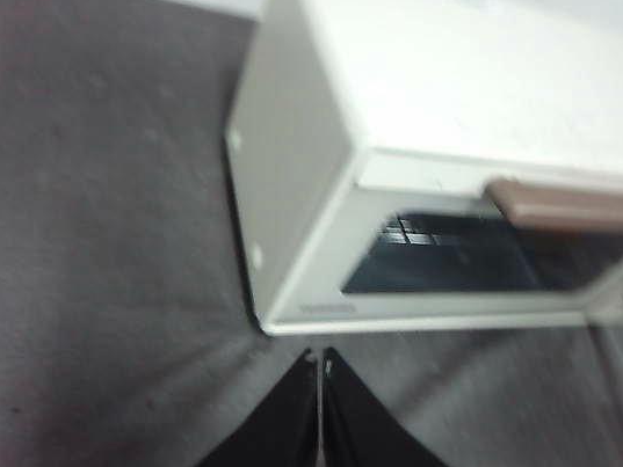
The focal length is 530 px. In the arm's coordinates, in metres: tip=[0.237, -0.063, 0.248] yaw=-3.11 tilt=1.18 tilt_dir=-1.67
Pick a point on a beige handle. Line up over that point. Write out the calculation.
Beige handle: at (542, 208)
Going straight down, the gripper lands: below the image
Offset right in the image: about 0.126 m
Offset up in the image: about 0.134 m
Image right, in the arm's axes = (cos(yaw), sin(yaw)) = (cos(-3.11), sin(-3.11)) = (-1.000, -0.032)
Image up, in the arm's axes = (-sin(yaw), cos(yaw)) = (0.032, -1.000)
Move = offset right * image right + offset up * image up = 0.126 * (-1.000, -0.032) + 0.134 * (0.032, -1.000) = (-0.122, -0.138) m
Goal = tip + move = (0.237, -0.063) + (-0.122, -0.138) = (0.115, -0.201) m
Distance to move = sqrt((-0.122)^2 + (-0.138)^2) = 0.184 m
Already lined up (within 0.02 m)? 0.184 >= 0.02, so no
